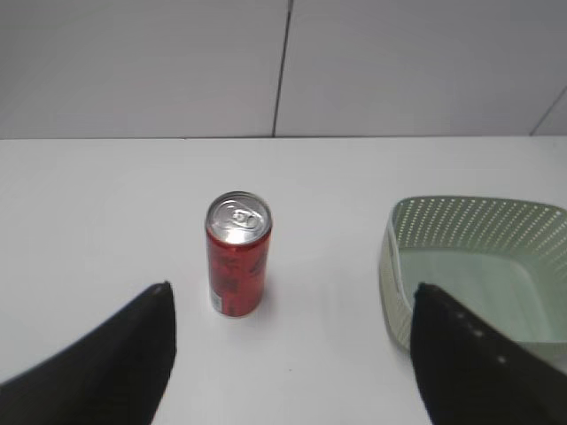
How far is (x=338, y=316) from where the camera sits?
45.1 centimetres

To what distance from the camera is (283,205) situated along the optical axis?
1.758 ft

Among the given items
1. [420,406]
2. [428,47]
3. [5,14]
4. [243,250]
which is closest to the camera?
[243,250]

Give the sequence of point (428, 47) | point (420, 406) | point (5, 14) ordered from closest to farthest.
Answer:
1. point (420, 406)
2. point (5, 14)
3. point (428, 47)

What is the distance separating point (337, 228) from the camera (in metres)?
0.519

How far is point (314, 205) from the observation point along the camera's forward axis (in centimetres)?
53.9

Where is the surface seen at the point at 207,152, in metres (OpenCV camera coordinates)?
(-0.102, -0.061, 0.584)

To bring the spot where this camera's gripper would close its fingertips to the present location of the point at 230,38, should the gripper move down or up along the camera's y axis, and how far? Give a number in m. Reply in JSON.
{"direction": "up", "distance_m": 0.224}

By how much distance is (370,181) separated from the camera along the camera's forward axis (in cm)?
57.2

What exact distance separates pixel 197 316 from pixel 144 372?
357 millimetres

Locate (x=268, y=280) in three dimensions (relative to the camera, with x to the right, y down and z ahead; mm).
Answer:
(-16, 89, 472)

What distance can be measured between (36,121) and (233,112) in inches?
10.14

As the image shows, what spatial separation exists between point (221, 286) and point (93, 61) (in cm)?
32.5

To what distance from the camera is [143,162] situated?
22.30 inches

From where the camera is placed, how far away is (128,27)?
503 mm

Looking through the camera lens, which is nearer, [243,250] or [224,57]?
[243,250]

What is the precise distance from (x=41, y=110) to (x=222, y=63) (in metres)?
0.244

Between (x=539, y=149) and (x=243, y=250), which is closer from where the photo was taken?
(x=243, y=250)

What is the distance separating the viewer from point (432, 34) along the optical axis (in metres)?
0.553

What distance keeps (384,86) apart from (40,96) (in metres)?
0.449

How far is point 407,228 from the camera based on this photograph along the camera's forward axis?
48.9 cm

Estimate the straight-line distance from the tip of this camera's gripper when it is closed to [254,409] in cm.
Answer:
31.5

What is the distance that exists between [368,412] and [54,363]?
1.236 feet

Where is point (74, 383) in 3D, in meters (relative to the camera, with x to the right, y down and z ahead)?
(-0.034, 0.031, 0.072)

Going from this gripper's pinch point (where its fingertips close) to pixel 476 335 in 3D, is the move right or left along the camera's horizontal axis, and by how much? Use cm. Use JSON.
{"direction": "right", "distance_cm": 3.7}

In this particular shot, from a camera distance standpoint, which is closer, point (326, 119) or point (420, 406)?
point (420, 406)

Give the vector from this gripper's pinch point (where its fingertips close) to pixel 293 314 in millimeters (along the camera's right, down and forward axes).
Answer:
(8, 89, 328)
